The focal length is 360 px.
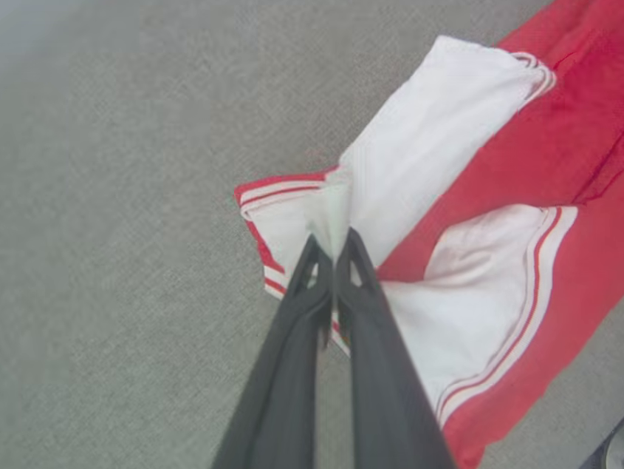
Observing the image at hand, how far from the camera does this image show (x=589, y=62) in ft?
0.736

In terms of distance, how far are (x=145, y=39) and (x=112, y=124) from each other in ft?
0.240

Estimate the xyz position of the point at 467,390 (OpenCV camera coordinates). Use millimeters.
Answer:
(90, 90, 203)

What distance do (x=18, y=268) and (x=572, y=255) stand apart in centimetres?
36.8

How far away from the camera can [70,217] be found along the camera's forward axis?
0.264 meters

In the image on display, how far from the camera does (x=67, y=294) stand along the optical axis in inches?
10.06

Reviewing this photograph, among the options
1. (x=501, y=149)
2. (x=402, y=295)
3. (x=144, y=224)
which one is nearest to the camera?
(x=402, y=295)

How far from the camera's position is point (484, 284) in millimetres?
200

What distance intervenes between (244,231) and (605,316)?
0.246 metres

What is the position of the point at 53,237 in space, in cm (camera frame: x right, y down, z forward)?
(-17.8, 0.2, 26.4)

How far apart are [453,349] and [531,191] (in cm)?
11.6

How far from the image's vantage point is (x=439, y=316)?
0.197m

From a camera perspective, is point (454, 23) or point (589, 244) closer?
point (589, 244)

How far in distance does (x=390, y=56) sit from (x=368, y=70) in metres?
0.019

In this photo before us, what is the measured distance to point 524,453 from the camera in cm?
21.9

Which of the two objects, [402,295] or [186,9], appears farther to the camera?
[186,9]

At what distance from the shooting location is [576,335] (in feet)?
0.679

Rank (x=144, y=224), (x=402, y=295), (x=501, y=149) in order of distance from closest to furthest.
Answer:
(x=402, y=295)
(x=501, y=149)
(x=144, y=224)

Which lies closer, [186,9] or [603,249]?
[603,249]

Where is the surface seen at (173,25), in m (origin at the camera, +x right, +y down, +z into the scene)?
(-0.107, -0.162, 0.278)

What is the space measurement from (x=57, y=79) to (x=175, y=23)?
0.345 ft

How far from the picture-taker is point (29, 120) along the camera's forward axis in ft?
0.951

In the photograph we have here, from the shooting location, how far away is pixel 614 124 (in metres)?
0.219
